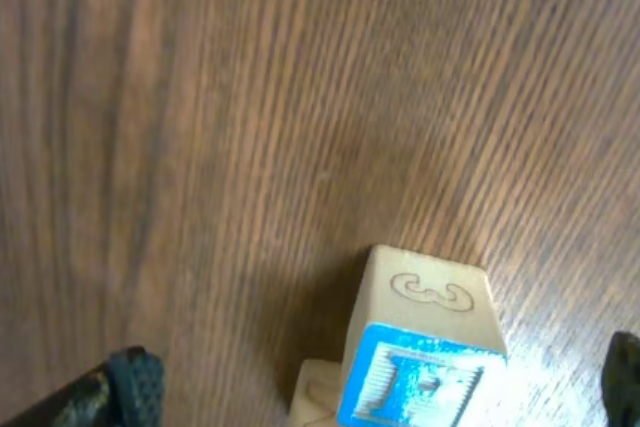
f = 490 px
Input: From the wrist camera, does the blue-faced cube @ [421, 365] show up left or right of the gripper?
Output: right
